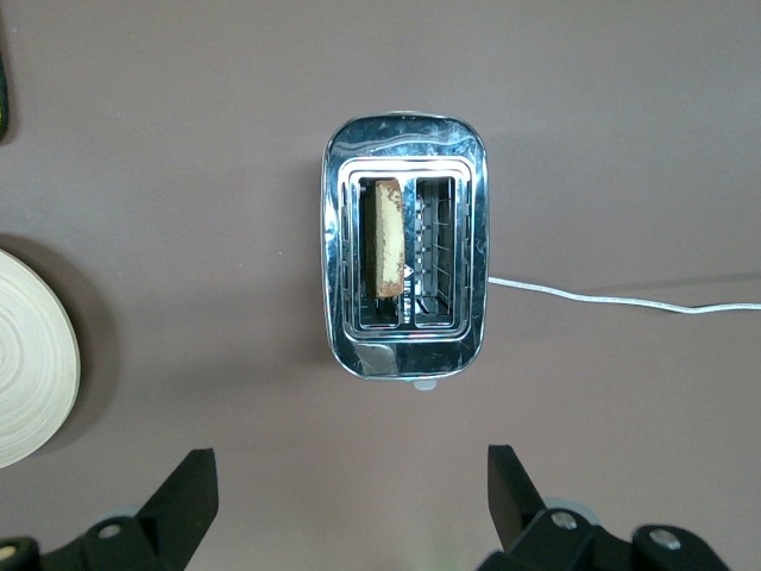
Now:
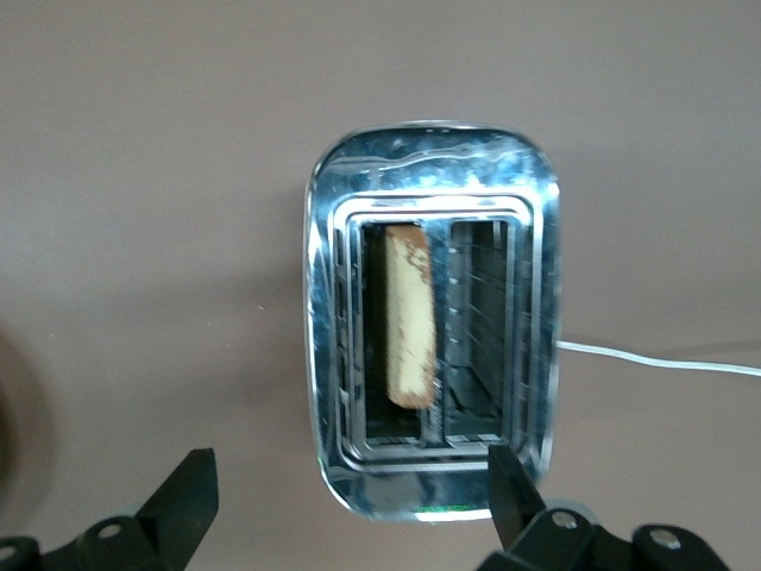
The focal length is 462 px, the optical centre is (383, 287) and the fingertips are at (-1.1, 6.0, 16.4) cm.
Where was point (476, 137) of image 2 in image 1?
[433, 122]
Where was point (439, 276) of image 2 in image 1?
[409, 212]
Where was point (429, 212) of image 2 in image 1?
[403, 171]
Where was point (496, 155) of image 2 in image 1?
[446, 134]
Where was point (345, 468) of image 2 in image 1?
[347, 342]
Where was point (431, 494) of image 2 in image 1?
[404, 361]
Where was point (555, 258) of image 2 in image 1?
[486, 202]
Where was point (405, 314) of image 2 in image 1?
[386, 230]
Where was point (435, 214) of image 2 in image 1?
[407, 172]
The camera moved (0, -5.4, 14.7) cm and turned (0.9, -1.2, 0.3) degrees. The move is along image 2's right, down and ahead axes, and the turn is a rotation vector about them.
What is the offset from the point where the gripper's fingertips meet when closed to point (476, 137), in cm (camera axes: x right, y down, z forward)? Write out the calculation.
Same point in image 1: (433, 122)
Lens distortion: small
Corrected for the turn = (433, 122) rotated by (-0.9, 1.2, -0.3) degrees = (442, 129)
Shift in x = 442 - 476 = -34 px
Pixels from centre = 442 - 383 = 59 px
Depth = (focal length * move right - pixels from centre * move ahead) / shift = (462 * 0 - 59 * 14.7) / (-34) = (0 - 867.3) / (-34) = -867.3 / (-34) = 25.5 cm
Right of the camera = (x - centre x) * depth / focal length = (476 - 383) * 25.5 / 462 = 5.1 cm
Down from the camera = (y - centre y) * depth / focal length = (137 - 287) * 25.5 / 462 = -8.3 cm
From the fingertips = (right, down, depth) - fingertips = (5.1, -8.3, 25.5) - (-1.1, 6.0, 16.4) = (6.2, -14.3, 9.1) cm
Would closing now pinch that exact spot? no
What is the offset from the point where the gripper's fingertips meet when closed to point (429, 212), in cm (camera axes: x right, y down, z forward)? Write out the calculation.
Same point in image 1: (403, 171)
Lens distortion: small
Corrected for the turn = (403, 171) rotated by (-0.9, 1.2, -0.3) degrees = (412, 178)
Shift in y = 178 - 212 = -34 px
Pixels from centre = 178 - 287 = -109 px
Depth = (focal length * move down - pixels from centre * move ahead) / shift = (462 * (-5.4) - (-109) * 14.7) / (-34) = (-2494.8 - (-1602.3)) / (-34) = -892.5 / (-34) = 26.2 cm
Right of the camera = (x - centre x) * depth / focal length = (429 - 383) * 26.2 / 462 = 2.6 cm
Down from the camera = (y - centre y) * depth / focal length = (212 - 287) * 26.2 / 462 = -4.3 cm
From the fingertips = (right, down, depth) - fingertips = (2.6, -4.3, 26.2) - (-1.1, 6.0, 16.4) = (3.7, -10.3, 9.8) cm
Would closing now pinch that exact spot? no
